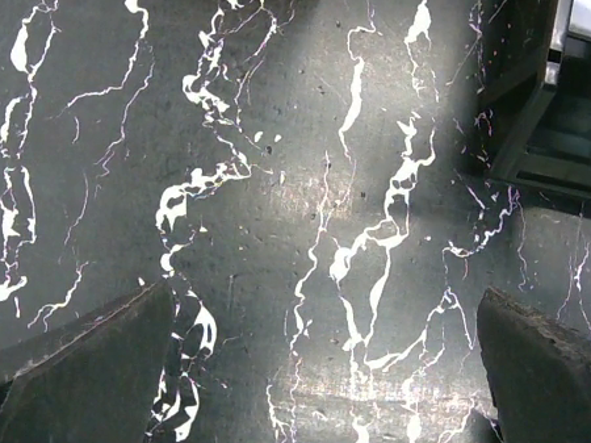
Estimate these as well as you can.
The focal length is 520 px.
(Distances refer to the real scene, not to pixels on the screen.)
What distance is there between the spot at column 371, row 287 and the spot at column 535, row 389? Spell it out. Two hundred eleven millimetres
What's the range from the camera to the spot at column 468, row 37? Spell it out. Three hundred thirty millimetres
With the spot at column 548, row 99 as zero, what's the depth of the spot at column 371, row 287? Spell it out. Sixty-one millimetres
Camera-to-spot at column 88, row 67 range? Spell it out. Three hundred thirteen millimetres
Quick one: the spot at column 377, row 107 or the spot at column 535, row 389, which is farther out from the camera? The spot at column 377, row 107
distance from camera to the spot at column 590, row 356? Spell it out. Eighty-eight millimetres
